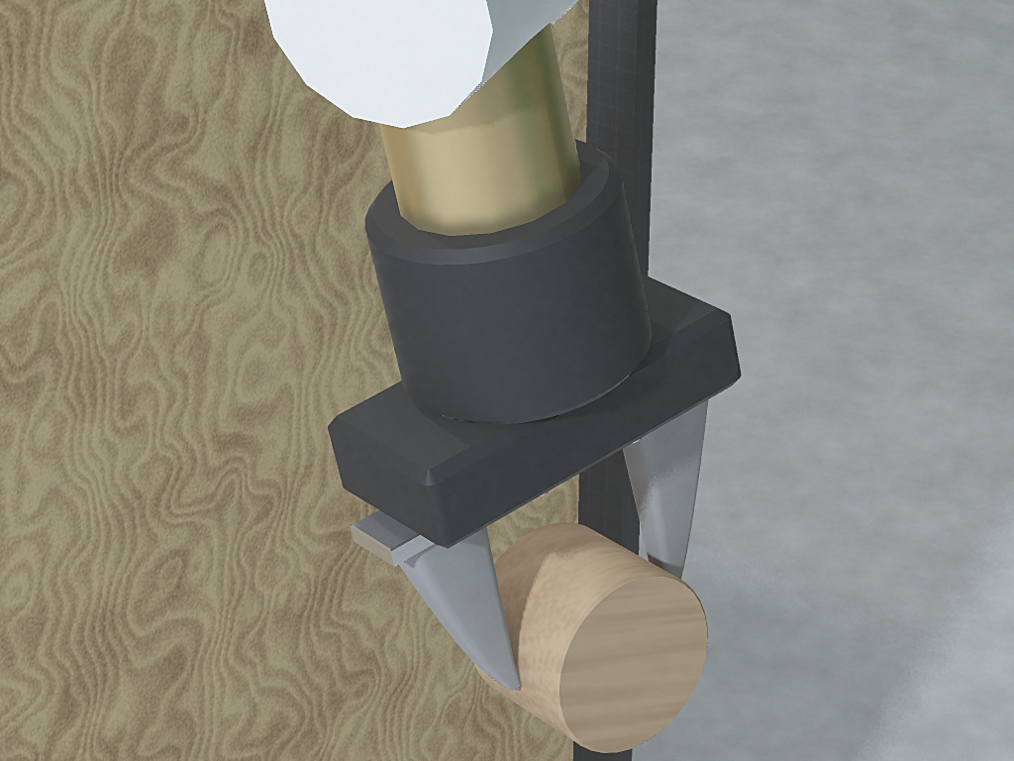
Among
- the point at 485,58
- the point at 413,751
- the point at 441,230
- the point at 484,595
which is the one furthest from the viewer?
the point at 413,751

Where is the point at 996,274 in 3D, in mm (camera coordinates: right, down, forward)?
(444, -96, 2812)

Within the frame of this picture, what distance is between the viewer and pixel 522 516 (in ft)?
4.908

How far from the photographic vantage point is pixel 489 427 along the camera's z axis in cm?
85.0

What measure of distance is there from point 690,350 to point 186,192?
36.3cm

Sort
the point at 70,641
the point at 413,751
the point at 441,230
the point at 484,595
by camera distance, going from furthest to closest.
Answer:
the point at 413,751 > the point at 70,641 > the point at 484,595 > the point at 441,230

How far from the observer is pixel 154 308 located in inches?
47.03

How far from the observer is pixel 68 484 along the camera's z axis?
118.2 centimetres

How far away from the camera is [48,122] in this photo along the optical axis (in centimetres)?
110.7

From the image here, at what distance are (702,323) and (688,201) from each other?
2059 mm

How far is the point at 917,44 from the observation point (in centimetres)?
323.0

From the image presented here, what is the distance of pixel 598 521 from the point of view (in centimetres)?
184.3

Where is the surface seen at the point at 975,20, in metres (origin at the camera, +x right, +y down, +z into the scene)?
(0.496, -0.381, 3.282)

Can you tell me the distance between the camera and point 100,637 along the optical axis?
4.038 ft

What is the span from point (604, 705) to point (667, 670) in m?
0.024

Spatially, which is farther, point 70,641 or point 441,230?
point 70,641

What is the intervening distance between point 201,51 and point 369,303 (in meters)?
0.187

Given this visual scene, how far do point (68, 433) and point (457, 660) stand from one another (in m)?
0.362

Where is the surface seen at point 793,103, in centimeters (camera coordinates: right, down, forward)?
(28.7, -27.8, 310.9)

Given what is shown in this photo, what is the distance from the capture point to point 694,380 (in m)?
0.882

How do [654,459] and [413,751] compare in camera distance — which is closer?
[654,459]

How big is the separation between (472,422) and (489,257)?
54 mm

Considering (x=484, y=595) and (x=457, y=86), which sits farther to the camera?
(x=484, y=595)
